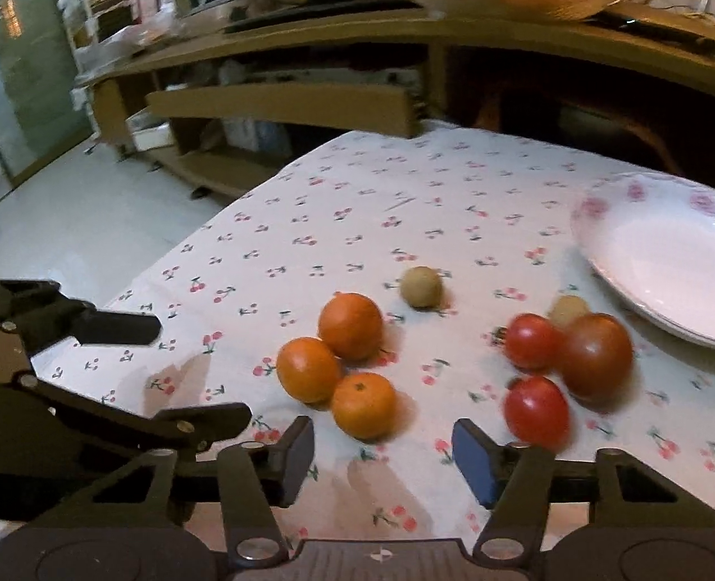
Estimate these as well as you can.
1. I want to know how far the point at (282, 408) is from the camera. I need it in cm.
20.7 centimeters
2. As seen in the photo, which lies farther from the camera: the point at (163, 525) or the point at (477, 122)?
The point at (477, 122)
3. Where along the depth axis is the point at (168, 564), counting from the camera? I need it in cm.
4.6 centimeters
